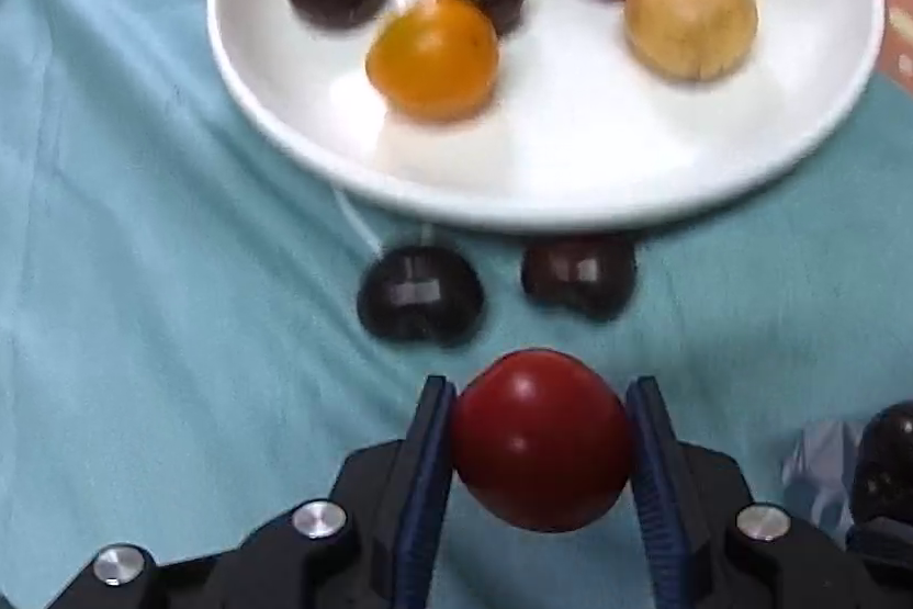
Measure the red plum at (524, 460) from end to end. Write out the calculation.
True span ~ 3.0 cm
Endpoints: (480, 505), (605, 380)
Span in the image = sqrt((605 - 480)**2 + (505 - 380)**2) = 177 px
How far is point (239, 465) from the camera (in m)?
0.173
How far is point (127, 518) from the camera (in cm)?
16.2
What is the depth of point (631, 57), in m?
0.232
